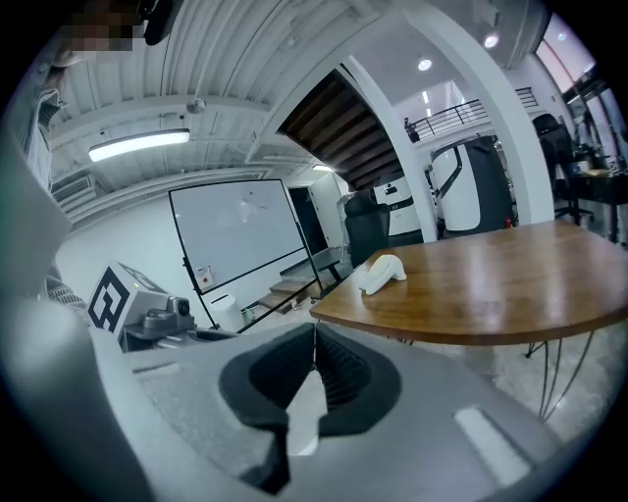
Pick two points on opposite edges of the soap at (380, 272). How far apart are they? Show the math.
Physical size ≈ 13.7 cm
Opposite edges: (361, 281), (402, 263)
Size in the image = sqrt((402 - 361)^2 + (281 - 263)^2) = 45 px
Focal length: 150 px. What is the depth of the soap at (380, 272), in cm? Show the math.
Distance = focal length * physical size / size in the image = 150 * 13.7 / 45 = 45.7 cm
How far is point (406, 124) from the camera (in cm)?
436.4
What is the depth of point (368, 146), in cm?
220.9
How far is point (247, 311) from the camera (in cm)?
220.5
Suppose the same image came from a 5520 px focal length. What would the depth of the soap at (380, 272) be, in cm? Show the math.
Distance = focal length * physical size / size in the image = 5520 * 13.7 / 45 = 1680.5 cm
